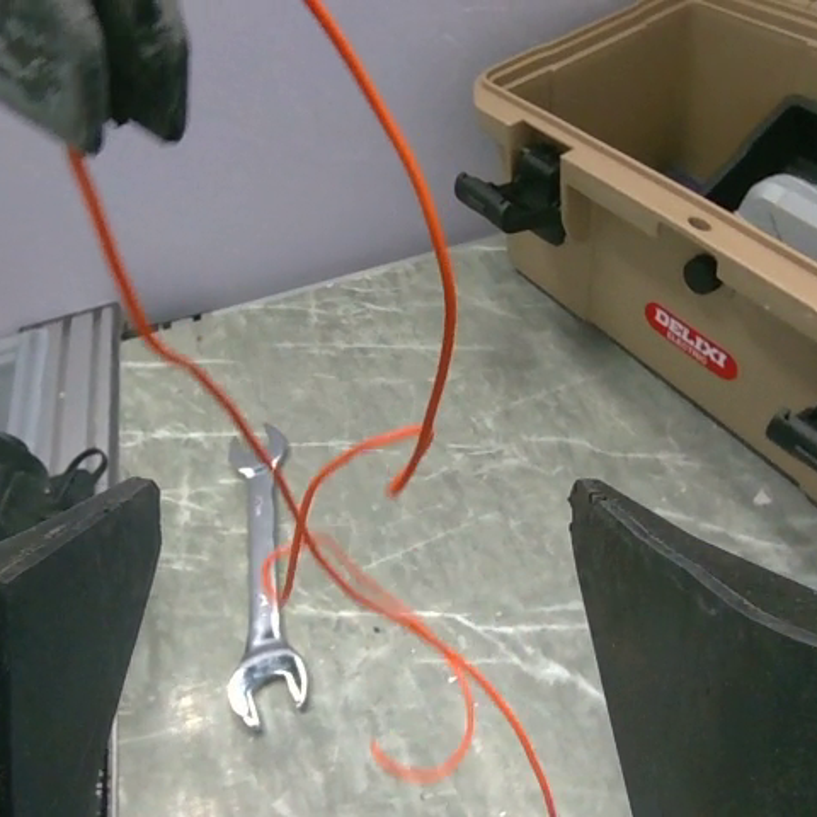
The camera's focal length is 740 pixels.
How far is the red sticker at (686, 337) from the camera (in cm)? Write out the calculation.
Real size ≈ 7.6 cm
Edge pixels: (645, 308), (736, 373)
Size in the image = sqrt((736 - 645)^2 + (373 - 308)^2) = 112 px
Depth = focal length * real size / size in the image = 740 * 7.6 / 112 = 50.2 cm
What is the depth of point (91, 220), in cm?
62.9
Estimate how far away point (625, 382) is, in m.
0.56
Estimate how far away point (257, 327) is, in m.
0.66
